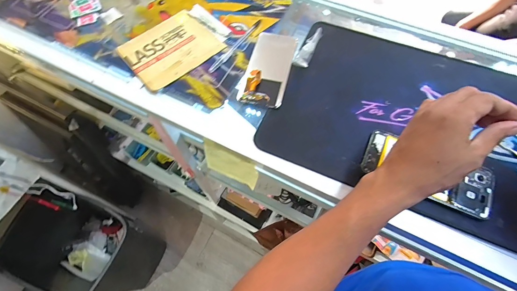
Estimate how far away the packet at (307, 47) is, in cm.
47.0
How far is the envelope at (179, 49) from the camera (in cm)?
50.7
